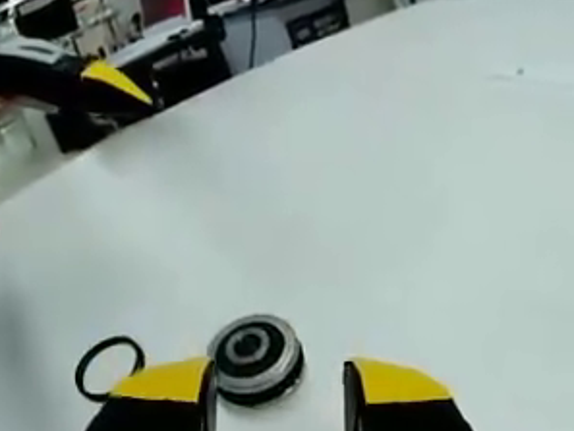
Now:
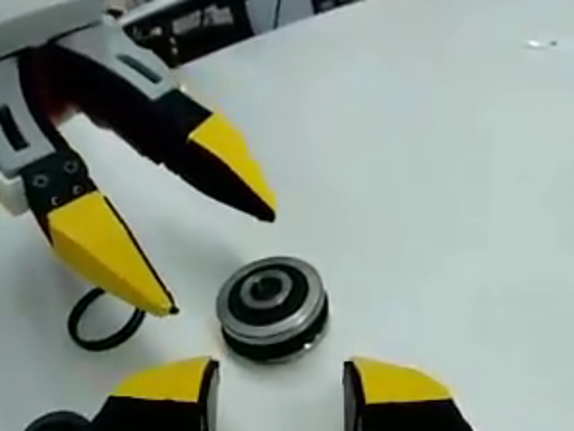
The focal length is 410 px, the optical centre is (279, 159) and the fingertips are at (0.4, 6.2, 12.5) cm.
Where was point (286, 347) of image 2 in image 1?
[268, 394]
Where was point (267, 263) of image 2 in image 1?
[248, 321]
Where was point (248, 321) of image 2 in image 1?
[233, 374]
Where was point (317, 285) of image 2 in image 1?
[293, 339]
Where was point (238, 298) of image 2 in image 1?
[224, 355]
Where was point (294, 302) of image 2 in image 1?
[273, 356]
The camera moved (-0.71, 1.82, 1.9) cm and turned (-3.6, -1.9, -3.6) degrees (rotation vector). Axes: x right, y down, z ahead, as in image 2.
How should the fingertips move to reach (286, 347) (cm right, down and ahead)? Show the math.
In image 1: (268, 394)
Lens distortion: too large to triangulate
Estimated depth: about 13.4 cm
Right of the camera: about 0.2 cm
Down from the camera: about 6.6 cm
From the fingertips = (right, down, depth) - fingertips = (0.2, 6.6, 13.4) - (0.4, 6.2, 12.5) = (-0.2, 0.4, 0.9) cm
Would the fingertips close on that exact spot? maybe
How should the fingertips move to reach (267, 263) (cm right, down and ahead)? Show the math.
In image 1: (248, 321)
Lens distortion: too large to triangulate
Estimated depth: about 16.2 cm
Right of the camera = (x - centre x) * depth / focal length = (267 - 279) * 16.2 / 410 = -0.5 cm
Down from the camera = (y - centre y) * depth / focal length = (263 - 159) * 16.2 / 410 = 4.1 cm
From the fingertips = (right, down, depth) - fingertips = (-0.5, 4.1, 16.2) - (0.4, 6.2, 12.5) = (-0.9, -2.1, 3.7) cm
Would the fingertips close on that exact spot? no
